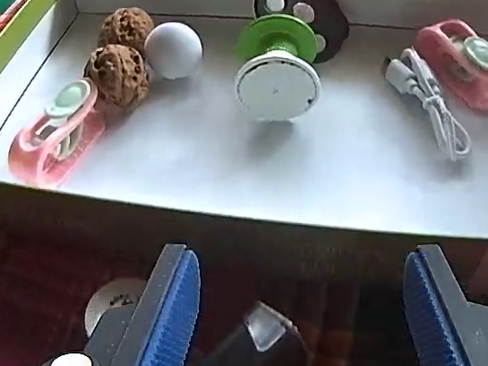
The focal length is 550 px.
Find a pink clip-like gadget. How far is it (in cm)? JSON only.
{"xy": [57, 135], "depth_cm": 19.8}
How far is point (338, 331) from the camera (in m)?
0.17
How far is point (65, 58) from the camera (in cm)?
26.4
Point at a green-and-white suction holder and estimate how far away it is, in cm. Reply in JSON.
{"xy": [275, 74], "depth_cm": 21.2}
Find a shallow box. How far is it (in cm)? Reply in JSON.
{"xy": [263, 227], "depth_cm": 15.6}
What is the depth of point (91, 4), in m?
0.29
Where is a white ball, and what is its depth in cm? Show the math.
Position in the image: (174, 50)
Opposite edges: (143, 51), (202, 51)
Apparent size = 202 - 143 = 59 px
Physical size ≈ 2.7 cm
Depth = focal length · physical size / apparent size = 550 · 2.7 / 59 = 25.2 cm
